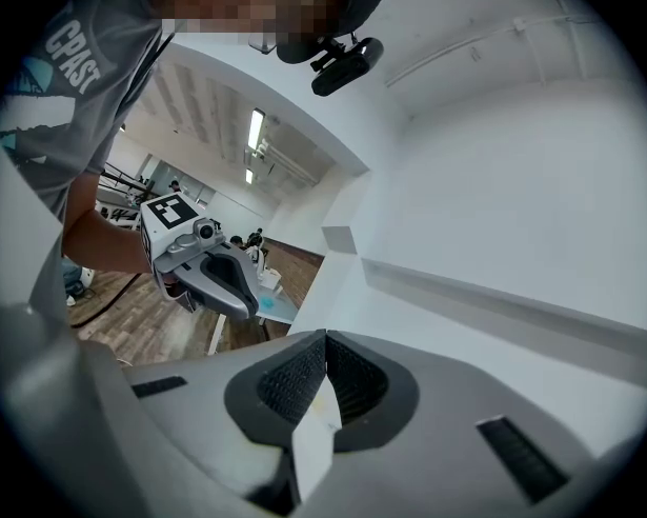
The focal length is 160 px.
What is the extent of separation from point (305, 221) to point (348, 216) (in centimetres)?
140.6

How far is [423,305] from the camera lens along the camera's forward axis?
27.99 inches

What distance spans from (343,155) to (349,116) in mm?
285

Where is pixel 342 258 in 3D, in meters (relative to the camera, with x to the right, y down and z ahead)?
(0.136, -0.004, 1.131)

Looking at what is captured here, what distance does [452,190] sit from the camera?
652mm

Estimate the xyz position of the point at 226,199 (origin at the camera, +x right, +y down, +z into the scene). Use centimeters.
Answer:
(-308.8, -189.9, 444.7)

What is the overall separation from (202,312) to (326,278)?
1.865 meters

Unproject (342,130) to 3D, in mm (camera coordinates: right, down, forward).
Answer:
(121, -843, 866)

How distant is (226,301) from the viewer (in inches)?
5.65

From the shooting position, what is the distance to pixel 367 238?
3.340ft

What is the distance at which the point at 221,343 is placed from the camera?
59.11 inches

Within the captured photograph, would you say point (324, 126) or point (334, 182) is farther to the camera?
point (334, 182)

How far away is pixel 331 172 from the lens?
7.830 feet

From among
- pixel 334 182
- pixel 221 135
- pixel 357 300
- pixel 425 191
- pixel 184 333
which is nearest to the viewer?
pixel 425 191

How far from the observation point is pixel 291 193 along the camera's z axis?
4179 mm

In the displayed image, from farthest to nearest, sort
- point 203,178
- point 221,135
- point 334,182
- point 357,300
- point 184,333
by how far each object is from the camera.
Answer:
point 203,178 > point 221,135 > point 334,182 > point 184,333 > point 357,300

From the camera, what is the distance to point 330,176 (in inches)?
92.47

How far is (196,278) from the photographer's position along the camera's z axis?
0.479 feet

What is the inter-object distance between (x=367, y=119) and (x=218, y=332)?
2.061m

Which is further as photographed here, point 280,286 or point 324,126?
point 280,286

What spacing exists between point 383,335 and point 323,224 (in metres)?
0.902

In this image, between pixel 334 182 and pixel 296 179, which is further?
pixel 296 179

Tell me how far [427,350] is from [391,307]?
0.995 feet
